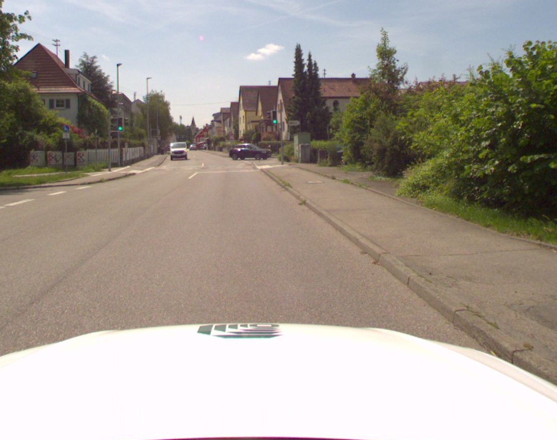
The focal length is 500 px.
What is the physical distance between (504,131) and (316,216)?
366 centimetres

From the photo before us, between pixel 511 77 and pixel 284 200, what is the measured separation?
610 centimetres

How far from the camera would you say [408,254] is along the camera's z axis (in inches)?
247

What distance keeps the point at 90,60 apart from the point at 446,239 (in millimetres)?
66437

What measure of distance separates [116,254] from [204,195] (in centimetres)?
827

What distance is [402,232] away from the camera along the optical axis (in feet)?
25.0

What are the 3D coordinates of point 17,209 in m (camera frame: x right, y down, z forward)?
(-6.47, -0.24, 11.93)

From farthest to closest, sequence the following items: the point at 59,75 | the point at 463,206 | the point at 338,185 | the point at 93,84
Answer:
the point at 93,84 → the point at 59,75 → the point at 338,185 → the point at 463,206

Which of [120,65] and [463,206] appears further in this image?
[120,65]

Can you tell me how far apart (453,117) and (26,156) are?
37.5 metres

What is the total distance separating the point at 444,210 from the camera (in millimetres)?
9717

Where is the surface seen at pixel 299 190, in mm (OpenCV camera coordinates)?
(555, -859, 14408)

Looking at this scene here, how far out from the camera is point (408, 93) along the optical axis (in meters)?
21.7

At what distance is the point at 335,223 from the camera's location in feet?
28.9

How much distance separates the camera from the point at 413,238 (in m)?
7.17

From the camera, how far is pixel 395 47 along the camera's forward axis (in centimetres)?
2531

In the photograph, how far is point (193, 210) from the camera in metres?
11.4

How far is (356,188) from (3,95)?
53.1ft

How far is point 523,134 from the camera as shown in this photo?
7955 millimetres

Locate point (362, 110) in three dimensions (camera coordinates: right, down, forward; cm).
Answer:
(370, -491, 2253)

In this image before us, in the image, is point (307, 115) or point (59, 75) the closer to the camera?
point (59, 75)

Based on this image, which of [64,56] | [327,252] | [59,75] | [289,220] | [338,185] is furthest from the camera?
[64,56]

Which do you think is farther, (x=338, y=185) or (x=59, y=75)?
(x=59, y=75)
